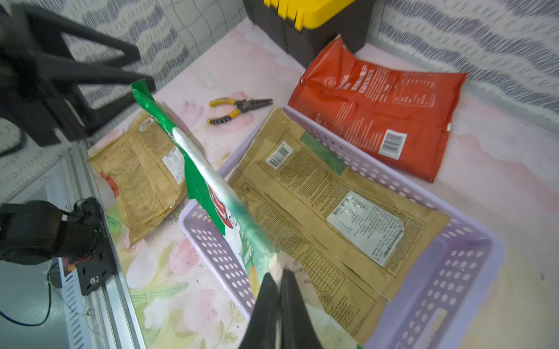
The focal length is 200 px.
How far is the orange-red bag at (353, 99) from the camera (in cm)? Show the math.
Actual span ~ 28.1 cm
Edge pixels: (299, 83), (449, 128)
Span in the image = sqrt((449 - 299)**2 + (128 - 83)**2) = 157 px
Distance = focal length * actual span / span in the image = 200 * 28.1 / 157 = 35.8 cm
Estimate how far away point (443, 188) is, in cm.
31.4
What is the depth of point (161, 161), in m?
0.441
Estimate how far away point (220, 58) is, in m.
0.559
